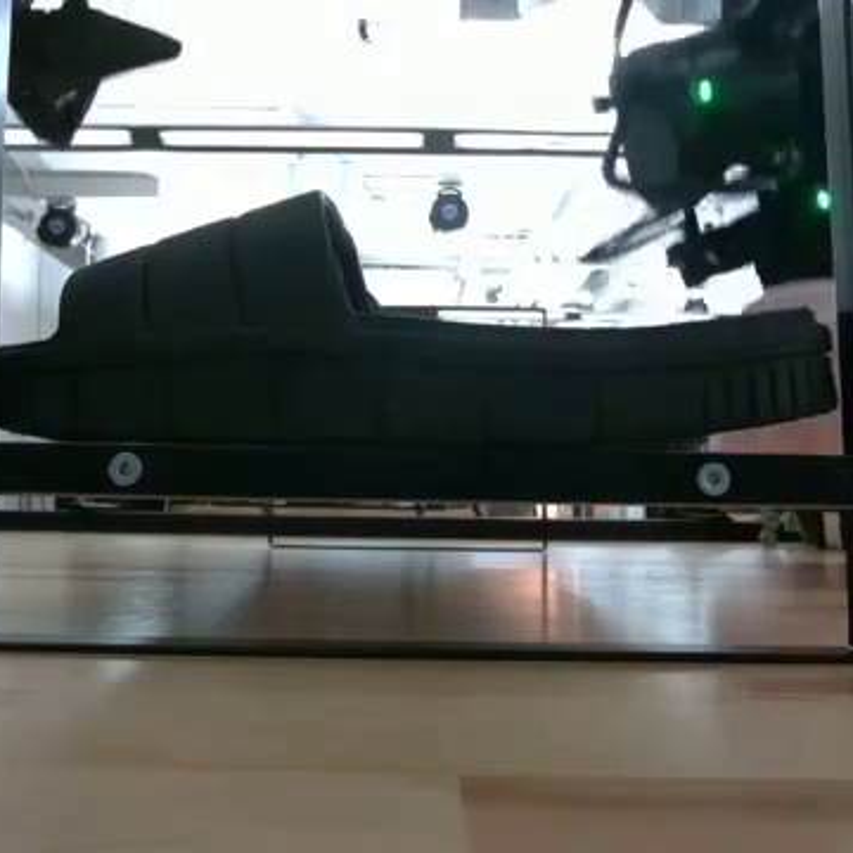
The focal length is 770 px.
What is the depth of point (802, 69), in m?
0.357
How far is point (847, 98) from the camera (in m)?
0.352
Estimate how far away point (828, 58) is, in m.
0.348
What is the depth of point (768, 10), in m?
0.346
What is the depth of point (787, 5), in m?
0.348
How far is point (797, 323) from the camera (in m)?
0.354
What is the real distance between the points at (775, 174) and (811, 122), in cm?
3.4
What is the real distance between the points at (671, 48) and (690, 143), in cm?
5.4
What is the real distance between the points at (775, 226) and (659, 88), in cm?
10.7
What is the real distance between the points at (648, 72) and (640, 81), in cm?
0.7
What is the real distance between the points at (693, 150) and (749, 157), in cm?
3.4
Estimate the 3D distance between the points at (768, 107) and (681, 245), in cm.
8.7
